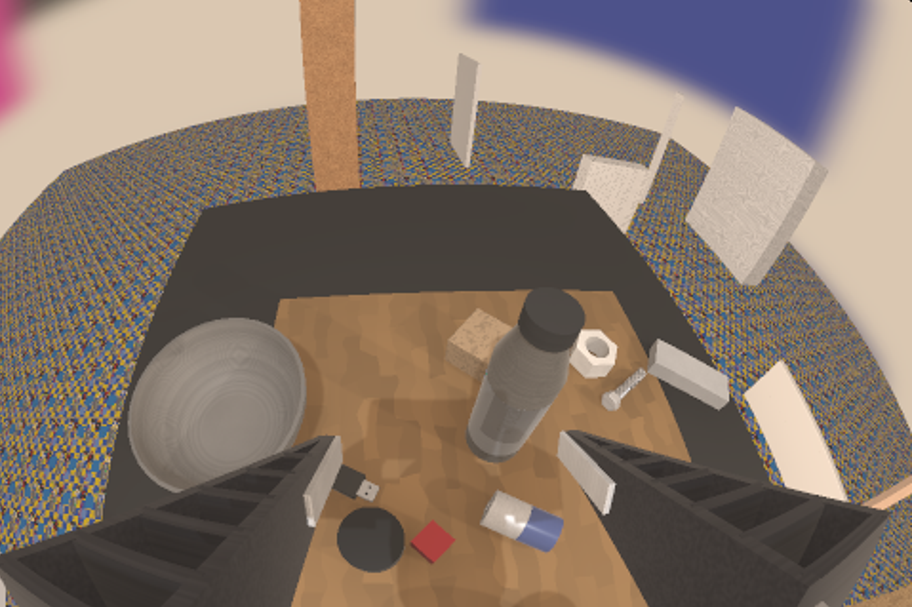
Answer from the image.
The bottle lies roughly 79 mm from the fingertips.
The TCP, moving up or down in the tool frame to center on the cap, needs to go 98 mm down.
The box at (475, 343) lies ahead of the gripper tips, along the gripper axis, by 182 mm.
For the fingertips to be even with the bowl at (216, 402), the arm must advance 156 mm.
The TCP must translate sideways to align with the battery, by 54 mm to the right.
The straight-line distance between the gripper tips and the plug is 150 mm.
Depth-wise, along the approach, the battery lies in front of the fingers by 83 mm.
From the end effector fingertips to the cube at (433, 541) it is 129 mm.
